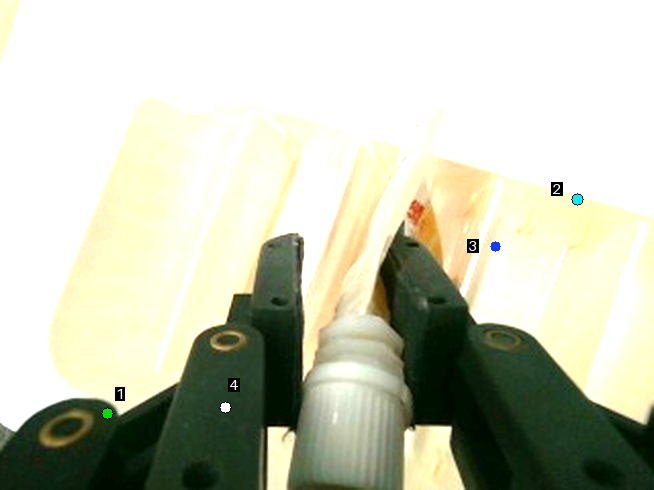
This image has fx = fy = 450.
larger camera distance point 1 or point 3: Point 3
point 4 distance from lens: 58 mm
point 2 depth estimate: 179 mm
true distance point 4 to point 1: 17 mm
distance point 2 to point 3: 50 mm
